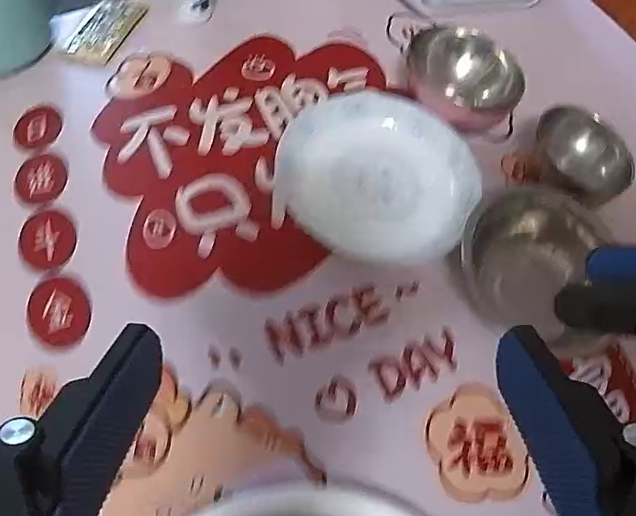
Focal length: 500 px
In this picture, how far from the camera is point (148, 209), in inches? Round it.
16 inches.
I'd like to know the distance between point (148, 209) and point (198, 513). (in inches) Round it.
10 inches.
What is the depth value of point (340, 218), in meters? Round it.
0.41 meters.
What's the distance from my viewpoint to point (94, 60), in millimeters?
476 millimeters.
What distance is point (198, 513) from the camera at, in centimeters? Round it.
29 centimeters.
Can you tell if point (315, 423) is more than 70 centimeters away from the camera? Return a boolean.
False
